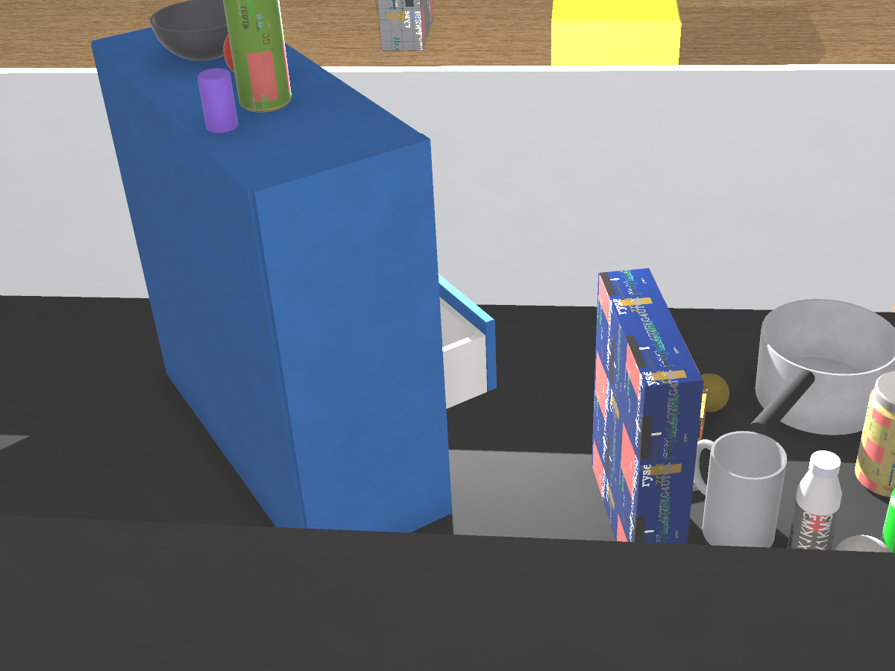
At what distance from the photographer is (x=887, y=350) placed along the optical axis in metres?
1.474

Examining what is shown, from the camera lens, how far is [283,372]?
1118 millimetres

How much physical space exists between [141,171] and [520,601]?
85.2cm

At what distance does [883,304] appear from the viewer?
1.721 meters

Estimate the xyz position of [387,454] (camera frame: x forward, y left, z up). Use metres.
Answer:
(1.248, 0.065, -0.130)

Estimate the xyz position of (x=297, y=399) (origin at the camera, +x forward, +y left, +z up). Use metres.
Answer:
(1.143, 0.150, -0.064)

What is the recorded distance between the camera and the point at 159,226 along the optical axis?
1.344 m

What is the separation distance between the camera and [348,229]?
3.539 ft

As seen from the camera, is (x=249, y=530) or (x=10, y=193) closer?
(x=249, y=530)

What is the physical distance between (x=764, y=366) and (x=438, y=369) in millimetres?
473

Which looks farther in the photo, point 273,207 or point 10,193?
point 10,193

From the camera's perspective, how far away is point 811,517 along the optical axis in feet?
3.962

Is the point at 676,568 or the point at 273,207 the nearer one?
the point at 676,568

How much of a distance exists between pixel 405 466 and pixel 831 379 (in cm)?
53.3

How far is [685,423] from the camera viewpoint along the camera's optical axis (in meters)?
1.113

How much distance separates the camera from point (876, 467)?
1322 mm

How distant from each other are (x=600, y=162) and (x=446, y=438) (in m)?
0.550

